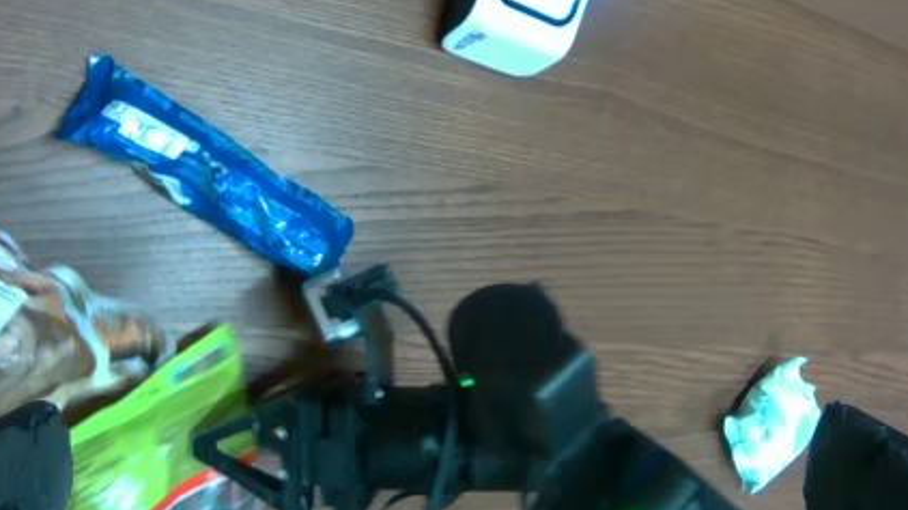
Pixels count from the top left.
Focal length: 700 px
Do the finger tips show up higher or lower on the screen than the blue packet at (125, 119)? Lower.
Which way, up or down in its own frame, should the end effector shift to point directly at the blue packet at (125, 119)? Down.
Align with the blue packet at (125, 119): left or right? Left.
